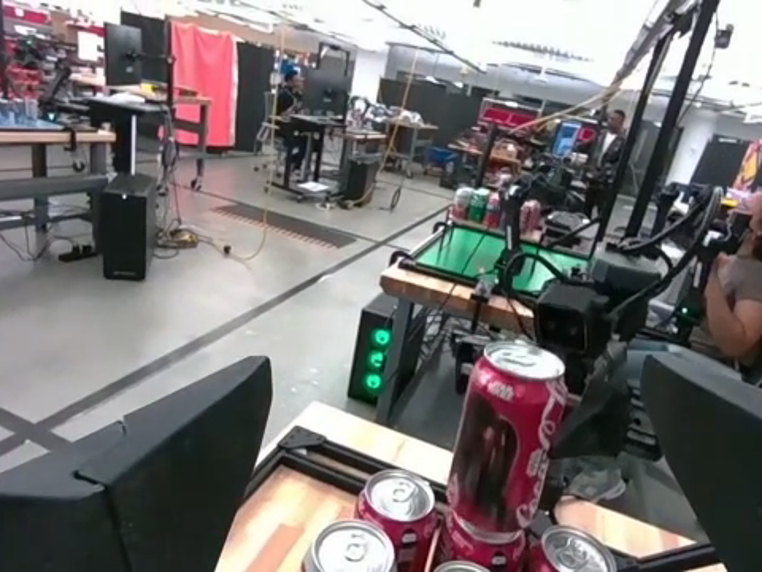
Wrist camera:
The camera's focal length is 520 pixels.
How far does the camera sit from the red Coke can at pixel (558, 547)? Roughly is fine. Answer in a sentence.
The depth of the red Coke can at pixel (558, 547) is 37 centimeters.
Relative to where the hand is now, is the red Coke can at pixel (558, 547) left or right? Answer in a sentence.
In the photo, the red Coke can at pixel (558, 547) is found to the right of the gripper.
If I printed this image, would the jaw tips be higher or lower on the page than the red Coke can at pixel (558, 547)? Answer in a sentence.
In the image, the jaw tips appear higher than the red Coke can at pixel (558, 547).
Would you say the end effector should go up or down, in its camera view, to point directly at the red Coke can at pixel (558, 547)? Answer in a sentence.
In the camera picture, the vertical way to aim at the red Coke can at pixel (558, 547) is down.
